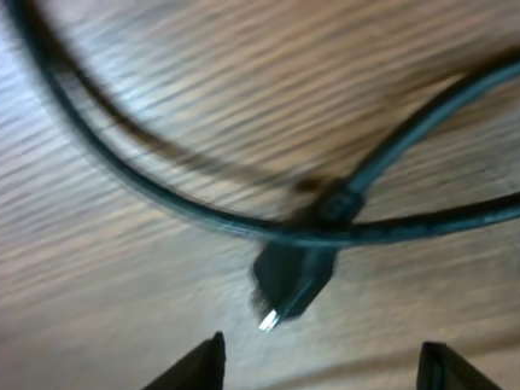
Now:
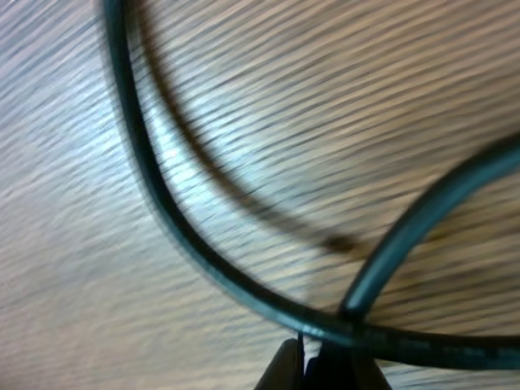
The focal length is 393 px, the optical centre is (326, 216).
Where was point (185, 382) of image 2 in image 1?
[57, 246]
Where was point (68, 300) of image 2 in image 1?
out of view
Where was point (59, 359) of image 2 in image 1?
out of view
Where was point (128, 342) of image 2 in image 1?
out of view
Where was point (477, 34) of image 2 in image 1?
out of view
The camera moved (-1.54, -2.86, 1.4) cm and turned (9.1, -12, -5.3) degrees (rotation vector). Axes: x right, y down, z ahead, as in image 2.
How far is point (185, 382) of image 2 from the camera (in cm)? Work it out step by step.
Match in image 1: (57, 246)
Lens distortion: small
Corrected for the turn = (57, 246) rotated by (-9.1, 12, 5.3) degrees = (156, 284)
Shift in y = 284 − 382 = -98 px
Pixels from centre = 284 − 216 = 68 px
Depth = (focal length × move down − pixels from centre × move ahead) / shift = (393 × (-2.86) − 68 × 1.4) / (-98) = (-1123.98 − 95.2) / (-98) = -1219.18 / (-98) = 12.4 cm
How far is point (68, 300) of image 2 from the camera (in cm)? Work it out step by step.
Match in image 1: out of view, so can't triangulate
Depth by eye ≈ 12.5 cm
